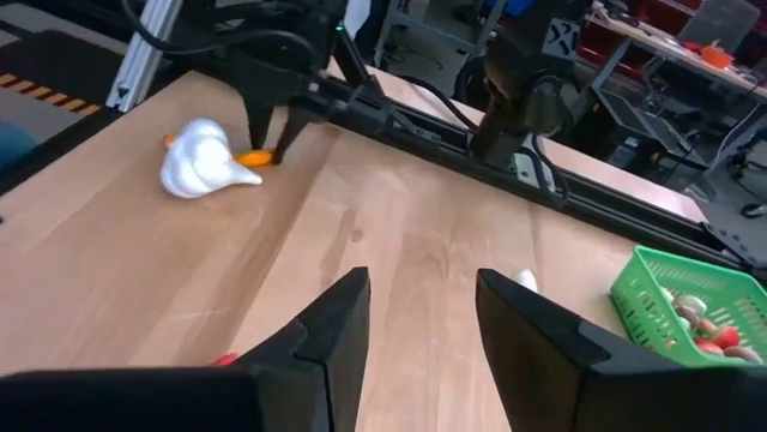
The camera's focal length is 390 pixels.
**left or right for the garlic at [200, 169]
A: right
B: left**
B

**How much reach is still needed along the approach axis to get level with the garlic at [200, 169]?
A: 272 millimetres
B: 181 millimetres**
B

